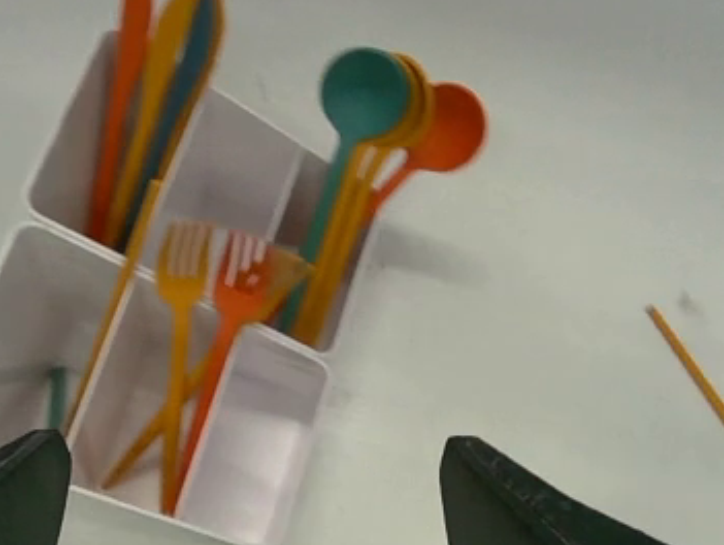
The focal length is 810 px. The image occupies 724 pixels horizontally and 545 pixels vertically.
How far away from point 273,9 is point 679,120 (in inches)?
10.82

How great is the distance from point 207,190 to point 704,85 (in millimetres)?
344

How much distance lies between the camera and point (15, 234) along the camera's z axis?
0.313 m

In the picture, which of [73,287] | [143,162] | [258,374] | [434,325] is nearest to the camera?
[73,287]

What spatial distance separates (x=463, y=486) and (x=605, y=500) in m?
0.362

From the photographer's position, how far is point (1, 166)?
0.464m

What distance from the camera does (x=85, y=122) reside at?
0.362 meters

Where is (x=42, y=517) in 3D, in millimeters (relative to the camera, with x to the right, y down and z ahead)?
(-54, 41, 128)

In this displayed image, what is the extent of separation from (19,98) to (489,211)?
0.965 ft

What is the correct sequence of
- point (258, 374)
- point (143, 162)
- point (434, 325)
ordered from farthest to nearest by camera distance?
1. point (434, 325)
2. point (258, 374)
3. point (143, 162)

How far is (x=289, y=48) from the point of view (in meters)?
0.526

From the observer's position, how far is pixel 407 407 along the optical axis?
45.8cm

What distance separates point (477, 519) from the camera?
0.123 m

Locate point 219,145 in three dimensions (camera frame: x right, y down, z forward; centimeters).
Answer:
(-7.3, -6.4, 41.5)

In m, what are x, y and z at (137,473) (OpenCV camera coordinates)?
(-0.119, 0.106, 0.410)

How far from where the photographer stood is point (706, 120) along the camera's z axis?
564mm

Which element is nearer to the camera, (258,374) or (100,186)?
(100,186)

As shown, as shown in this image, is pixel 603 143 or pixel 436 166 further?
pixel 603 143

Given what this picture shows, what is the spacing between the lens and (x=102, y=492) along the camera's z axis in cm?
40.6

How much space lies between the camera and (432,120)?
1.296ft

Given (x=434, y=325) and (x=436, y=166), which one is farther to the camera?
(x=434, y=325)

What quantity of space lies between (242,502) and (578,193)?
283mm

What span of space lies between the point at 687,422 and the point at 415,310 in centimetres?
17.3
